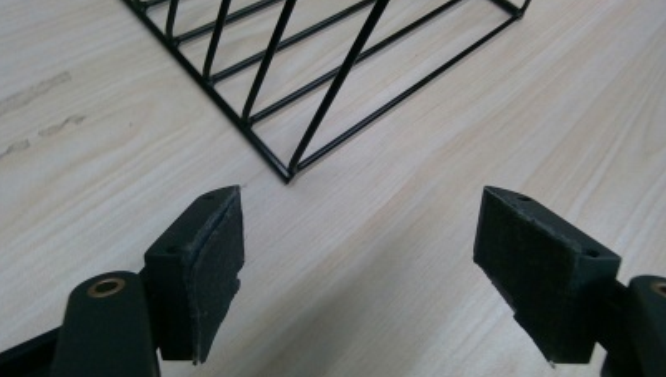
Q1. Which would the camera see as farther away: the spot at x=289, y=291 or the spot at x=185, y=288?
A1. the spot at x=289, y=291

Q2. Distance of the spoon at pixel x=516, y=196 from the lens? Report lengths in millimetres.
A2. No spoon in view, so I can't say.

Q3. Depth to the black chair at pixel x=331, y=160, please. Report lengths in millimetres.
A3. I don't see the black chair anywhere in the frame.

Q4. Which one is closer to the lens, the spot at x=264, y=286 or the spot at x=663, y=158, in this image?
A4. the spot at x=264, y=286

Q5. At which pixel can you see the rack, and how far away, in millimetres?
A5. x=288, y=171, 158 mm

